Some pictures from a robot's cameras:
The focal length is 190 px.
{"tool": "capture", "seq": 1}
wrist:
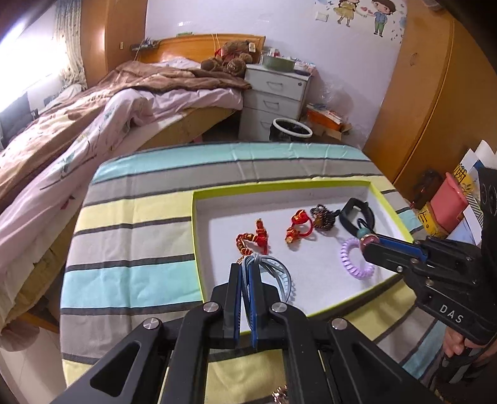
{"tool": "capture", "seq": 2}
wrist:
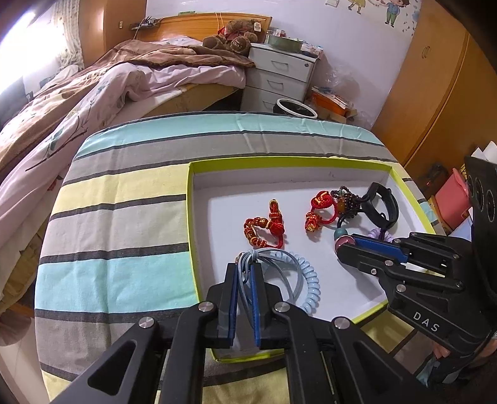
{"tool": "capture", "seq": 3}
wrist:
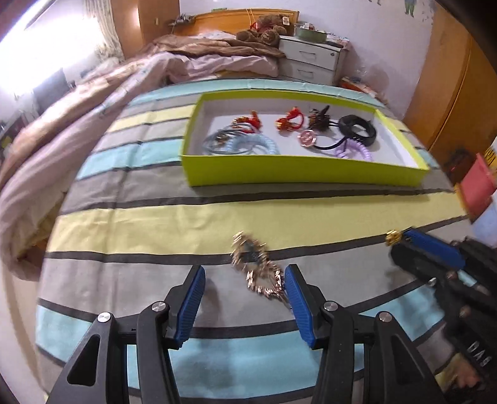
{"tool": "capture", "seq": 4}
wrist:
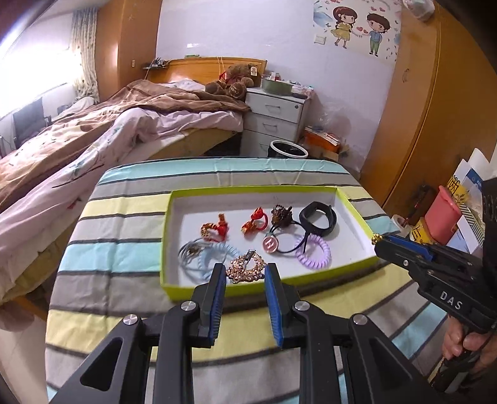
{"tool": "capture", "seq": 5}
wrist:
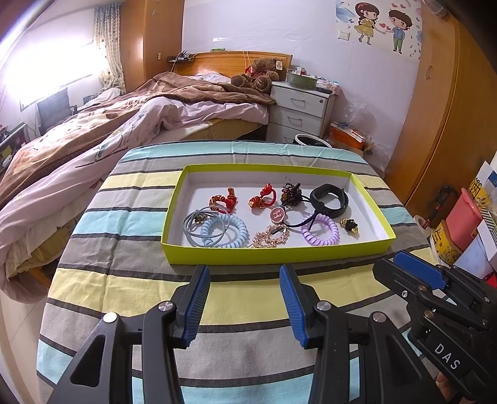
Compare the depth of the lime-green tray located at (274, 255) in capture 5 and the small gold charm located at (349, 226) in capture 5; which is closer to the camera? The lime-green tray.
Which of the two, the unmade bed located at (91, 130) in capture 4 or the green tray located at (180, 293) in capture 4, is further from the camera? The unmade bed.
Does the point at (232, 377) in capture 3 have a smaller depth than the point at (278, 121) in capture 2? Yes.
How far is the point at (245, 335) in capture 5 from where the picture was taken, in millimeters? 139 millimeters.
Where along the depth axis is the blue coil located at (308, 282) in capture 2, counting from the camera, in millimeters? 132 millimeters.
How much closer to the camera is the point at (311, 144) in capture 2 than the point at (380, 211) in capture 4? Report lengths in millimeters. 71 millimeters.
